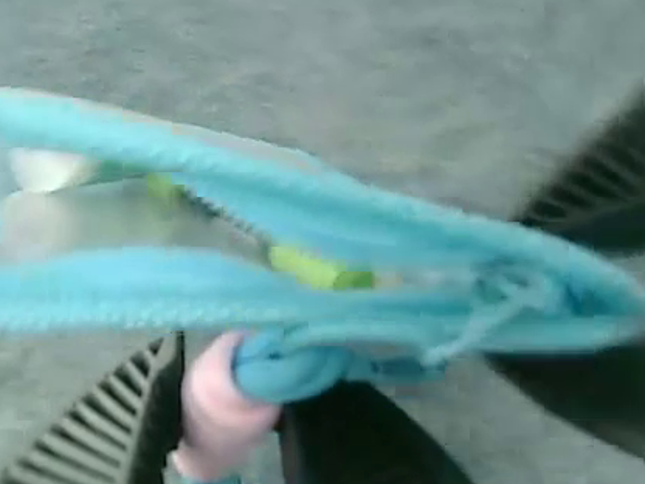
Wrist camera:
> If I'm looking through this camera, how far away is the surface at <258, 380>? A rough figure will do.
109 millimetres
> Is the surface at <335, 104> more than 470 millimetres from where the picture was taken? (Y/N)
N
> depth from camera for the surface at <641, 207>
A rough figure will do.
128 millimetres
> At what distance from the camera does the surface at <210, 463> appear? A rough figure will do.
123 millimetres
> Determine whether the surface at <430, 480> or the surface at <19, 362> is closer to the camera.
the surface at <430, 480>
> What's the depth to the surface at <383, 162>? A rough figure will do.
307 millimetres
